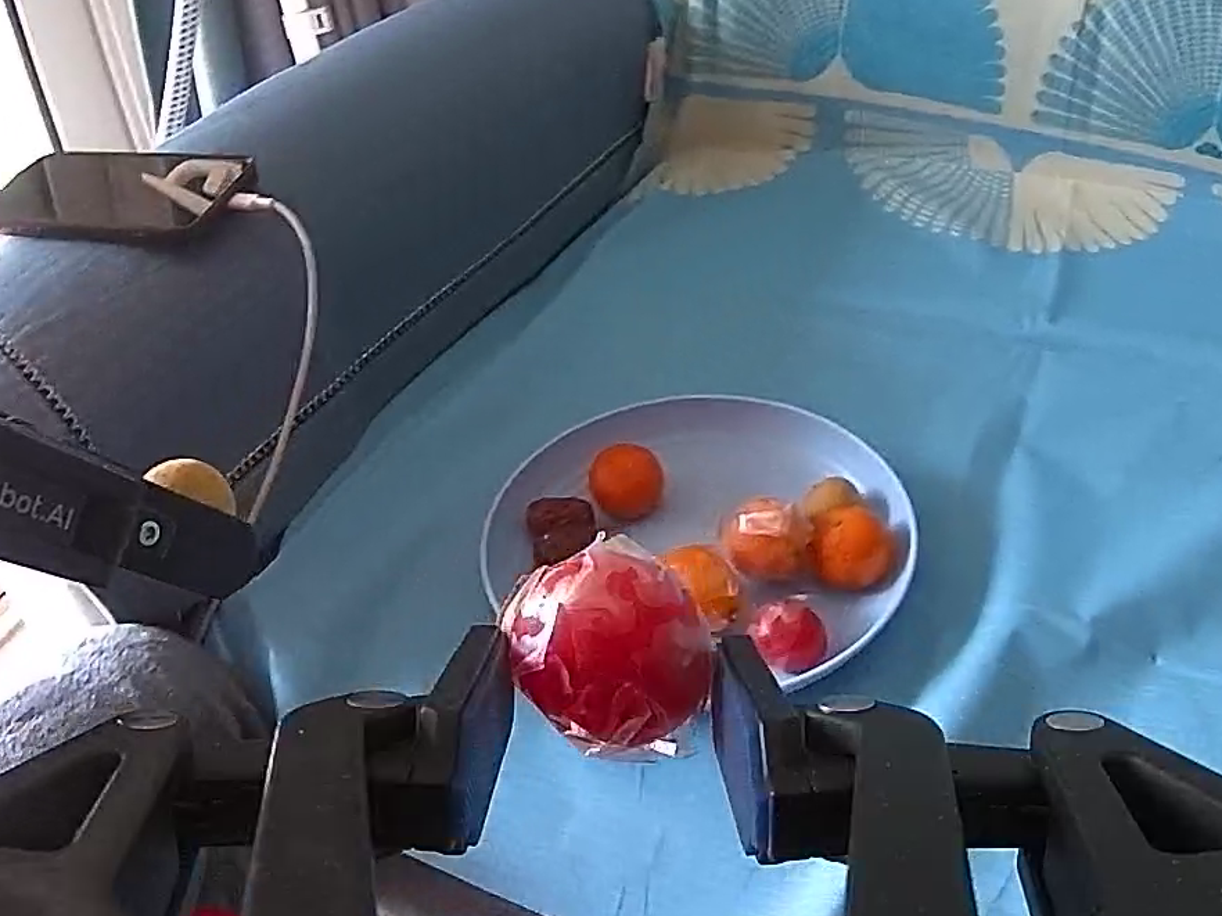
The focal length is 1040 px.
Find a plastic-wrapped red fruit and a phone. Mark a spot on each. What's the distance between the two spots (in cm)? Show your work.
Plastic-wrapped red fruit: at (610, 650), depth ~ 12.5 cm
Phone: at (64, 194), depth ~ 50.6 cm
Difference across the image ~ 33.6 cm
Depth difference = 50.6 - 12.5 = 38.1 cm
Straight-line distance = sqrt(difference across the image**2 + depth difference**2) = sqrt(33.6**2 + 38.1**2) = 50.8 cm
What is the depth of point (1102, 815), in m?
0.073
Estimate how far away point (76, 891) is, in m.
0.060
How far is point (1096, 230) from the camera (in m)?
0.659
